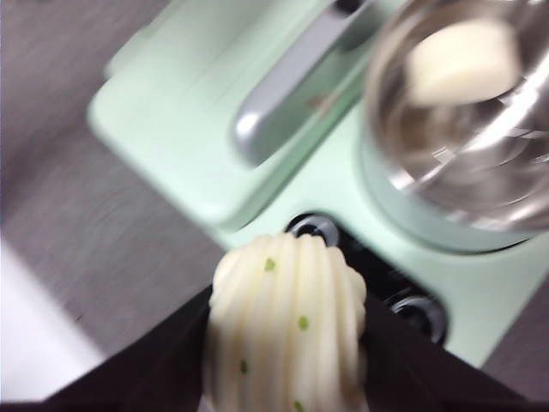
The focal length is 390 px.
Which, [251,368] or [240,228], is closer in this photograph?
[251,368]

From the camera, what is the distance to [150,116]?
299mm

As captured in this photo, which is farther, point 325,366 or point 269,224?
point 269,224

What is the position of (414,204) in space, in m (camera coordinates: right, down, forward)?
(0.073, 0.000, 0.211)

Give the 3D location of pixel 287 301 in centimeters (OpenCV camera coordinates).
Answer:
(0.2, 2.4, 9.7)

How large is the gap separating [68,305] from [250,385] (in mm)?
340

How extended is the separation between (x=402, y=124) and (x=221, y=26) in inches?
6.55

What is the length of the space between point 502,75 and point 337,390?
0.224 meters

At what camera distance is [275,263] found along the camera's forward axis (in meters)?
0.106

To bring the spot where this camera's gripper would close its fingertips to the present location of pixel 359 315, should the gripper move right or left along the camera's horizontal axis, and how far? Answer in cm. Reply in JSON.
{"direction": "right", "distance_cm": 1.9}

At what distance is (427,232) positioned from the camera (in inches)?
9.40

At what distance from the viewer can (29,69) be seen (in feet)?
1.466

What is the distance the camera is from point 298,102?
278 millimetres

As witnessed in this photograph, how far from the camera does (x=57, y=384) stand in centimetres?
34.6

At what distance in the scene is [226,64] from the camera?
0.985ft

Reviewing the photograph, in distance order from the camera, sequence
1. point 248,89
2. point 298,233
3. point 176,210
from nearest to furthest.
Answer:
point 298,233, point 248,89, point 176,210

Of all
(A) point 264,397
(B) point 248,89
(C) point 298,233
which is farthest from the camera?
(B) point 248,89

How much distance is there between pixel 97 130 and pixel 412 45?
241 millimetres

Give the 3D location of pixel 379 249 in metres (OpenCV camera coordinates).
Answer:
(0.071, 0.032, 0.279)

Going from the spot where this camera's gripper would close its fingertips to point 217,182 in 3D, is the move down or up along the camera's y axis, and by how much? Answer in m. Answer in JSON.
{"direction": "up", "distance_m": 0.046}

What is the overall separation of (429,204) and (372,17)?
0.156m

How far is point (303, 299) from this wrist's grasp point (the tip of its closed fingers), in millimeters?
27

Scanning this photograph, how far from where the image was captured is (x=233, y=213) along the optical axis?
0.275 meters

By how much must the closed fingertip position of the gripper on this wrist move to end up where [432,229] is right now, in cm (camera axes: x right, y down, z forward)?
(8.8, -1.5, 10.5)

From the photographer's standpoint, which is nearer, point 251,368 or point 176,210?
point 251,368

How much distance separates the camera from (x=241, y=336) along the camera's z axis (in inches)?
3.67

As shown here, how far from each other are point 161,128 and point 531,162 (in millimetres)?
251
